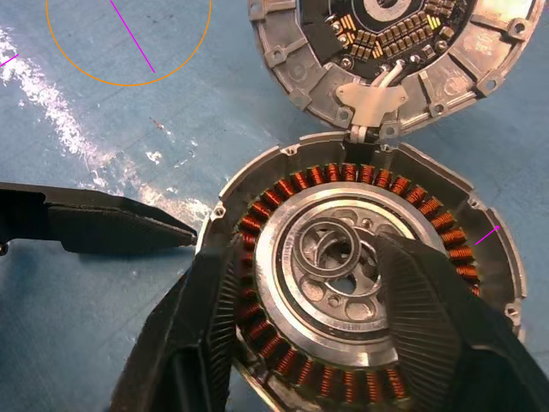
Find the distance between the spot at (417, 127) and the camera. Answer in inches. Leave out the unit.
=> 4.8
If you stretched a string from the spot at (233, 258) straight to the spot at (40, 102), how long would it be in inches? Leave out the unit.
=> 6.6
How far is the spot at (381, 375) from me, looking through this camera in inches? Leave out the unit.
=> 3.8
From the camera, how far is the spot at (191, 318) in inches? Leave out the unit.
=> 2.6
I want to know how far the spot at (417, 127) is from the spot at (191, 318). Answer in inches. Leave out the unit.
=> 4.0
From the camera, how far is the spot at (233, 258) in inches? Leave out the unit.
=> 3.7
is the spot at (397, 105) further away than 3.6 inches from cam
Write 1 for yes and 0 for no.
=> 1
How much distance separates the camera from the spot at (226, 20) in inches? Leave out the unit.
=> 8.2
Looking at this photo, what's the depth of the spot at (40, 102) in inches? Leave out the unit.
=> 7.4
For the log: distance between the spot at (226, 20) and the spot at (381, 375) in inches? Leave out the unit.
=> 8.1
